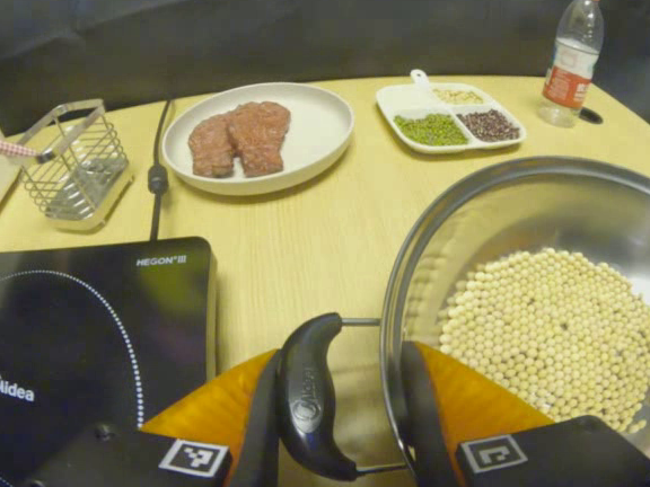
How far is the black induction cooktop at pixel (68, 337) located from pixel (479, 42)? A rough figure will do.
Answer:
0.66 m
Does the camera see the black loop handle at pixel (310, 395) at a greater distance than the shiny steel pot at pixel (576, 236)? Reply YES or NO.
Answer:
NO
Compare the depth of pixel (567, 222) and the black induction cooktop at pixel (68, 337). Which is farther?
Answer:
Pixel (567, 222)
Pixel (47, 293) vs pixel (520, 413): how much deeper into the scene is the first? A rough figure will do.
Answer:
0.11 m
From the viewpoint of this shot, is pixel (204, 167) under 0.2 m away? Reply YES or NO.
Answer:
NO
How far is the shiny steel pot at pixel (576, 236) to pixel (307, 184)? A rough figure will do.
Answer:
0.25 m
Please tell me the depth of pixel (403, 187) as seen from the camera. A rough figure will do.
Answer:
0.34 m
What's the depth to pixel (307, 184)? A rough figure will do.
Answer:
0.36 m
